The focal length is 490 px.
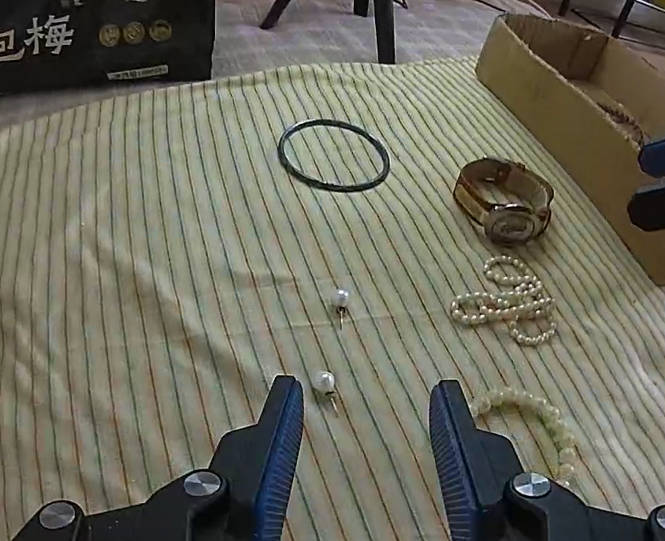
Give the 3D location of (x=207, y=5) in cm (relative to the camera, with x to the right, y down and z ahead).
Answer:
(-9.0, -18.4, 29.5)

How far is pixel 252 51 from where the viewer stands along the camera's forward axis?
0.38 metres

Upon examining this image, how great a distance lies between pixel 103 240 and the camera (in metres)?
0.23

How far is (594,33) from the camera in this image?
394 millimetres

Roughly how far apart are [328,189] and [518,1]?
1.928ft

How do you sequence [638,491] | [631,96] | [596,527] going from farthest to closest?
[631,96] > [638,491] > [596,527]

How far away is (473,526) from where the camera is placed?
0.07 metres

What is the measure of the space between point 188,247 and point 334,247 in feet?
0.24

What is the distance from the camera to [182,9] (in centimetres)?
29.2

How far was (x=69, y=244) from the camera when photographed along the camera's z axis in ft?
0.73

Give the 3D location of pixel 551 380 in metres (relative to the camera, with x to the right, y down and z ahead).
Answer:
(0.105, 0.053, 0.212)

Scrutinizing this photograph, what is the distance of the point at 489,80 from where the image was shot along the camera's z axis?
37.6 cm

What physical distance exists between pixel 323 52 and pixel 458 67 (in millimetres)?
126

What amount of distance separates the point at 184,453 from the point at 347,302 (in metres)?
0.10

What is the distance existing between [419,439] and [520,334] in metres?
0.08

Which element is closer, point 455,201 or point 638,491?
point 638,491

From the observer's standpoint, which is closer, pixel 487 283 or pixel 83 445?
pixel 83 445

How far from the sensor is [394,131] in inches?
12.68

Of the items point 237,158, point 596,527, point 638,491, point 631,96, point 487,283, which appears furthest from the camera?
point 631,96

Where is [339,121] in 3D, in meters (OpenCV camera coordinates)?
(0.004, -0.100, 0.317)

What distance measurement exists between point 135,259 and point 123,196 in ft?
0.15

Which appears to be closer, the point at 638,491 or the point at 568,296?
the point at 638,491

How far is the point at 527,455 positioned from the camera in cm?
18.5
